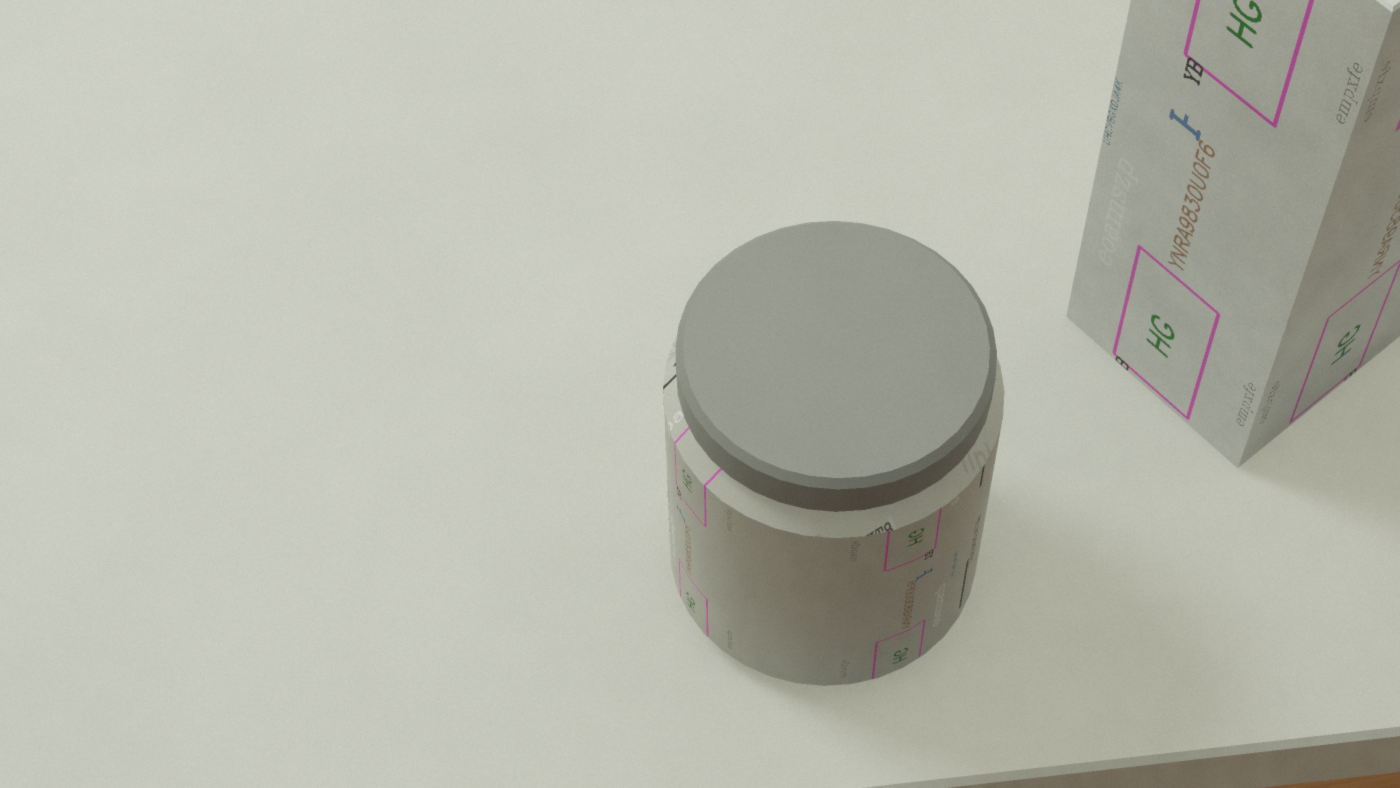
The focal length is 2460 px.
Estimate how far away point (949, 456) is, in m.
0.60
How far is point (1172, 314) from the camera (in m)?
0.70
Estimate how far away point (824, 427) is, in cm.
60.5
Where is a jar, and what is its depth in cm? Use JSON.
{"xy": [830, 450], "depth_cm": 60.2}
